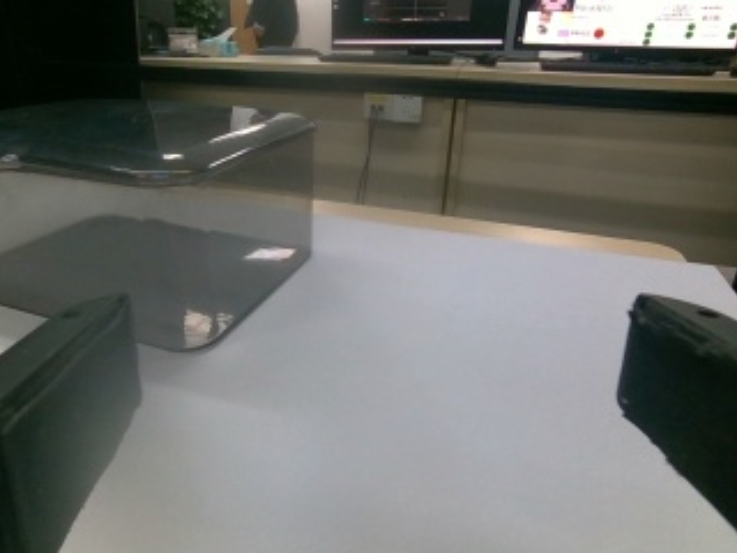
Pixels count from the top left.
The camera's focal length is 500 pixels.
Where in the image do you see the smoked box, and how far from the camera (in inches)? x=111, y=208, 9.3 inches
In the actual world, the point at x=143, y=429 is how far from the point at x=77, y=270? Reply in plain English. Straight line: 4.1 inches.
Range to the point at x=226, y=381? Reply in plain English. About 9.7 inches.
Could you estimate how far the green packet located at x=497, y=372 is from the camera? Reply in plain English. I can't answer that: there isn't a green packet in the photo.
